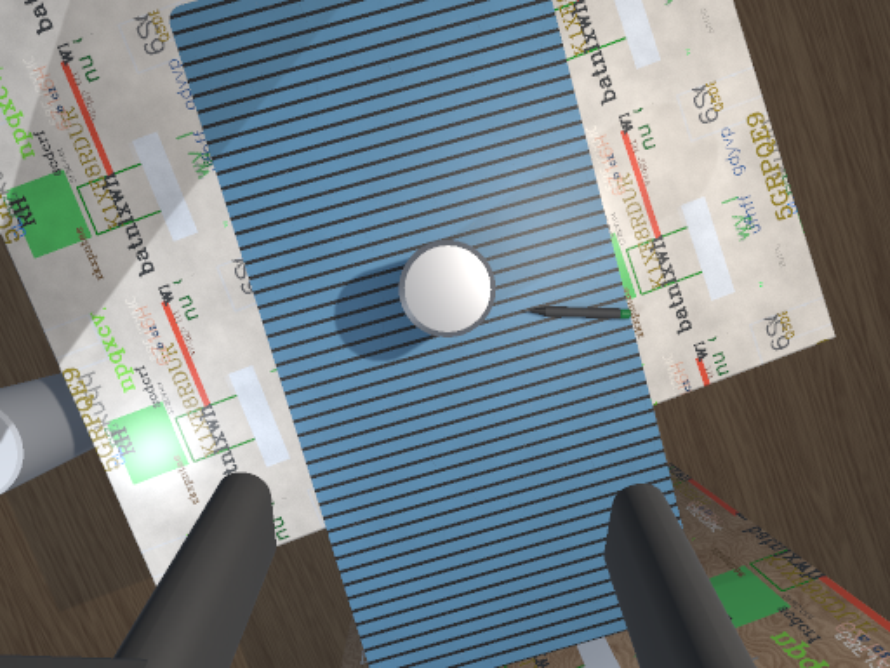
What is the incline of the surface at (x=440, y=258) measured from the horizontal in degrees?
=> ~0°.
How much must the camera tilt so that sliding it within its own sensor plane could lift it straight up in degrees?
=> ~85°.
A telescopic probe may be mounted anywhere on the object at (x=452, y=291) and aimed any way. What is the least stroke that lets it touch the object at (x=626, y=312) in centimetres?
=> ~4 centimetres.
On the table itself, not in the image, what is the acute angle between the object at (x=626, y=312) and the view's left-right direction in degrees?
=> ~2°.
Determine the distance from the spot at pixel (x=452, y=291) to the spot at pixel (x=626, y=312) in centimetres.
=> ~20 centimetres.
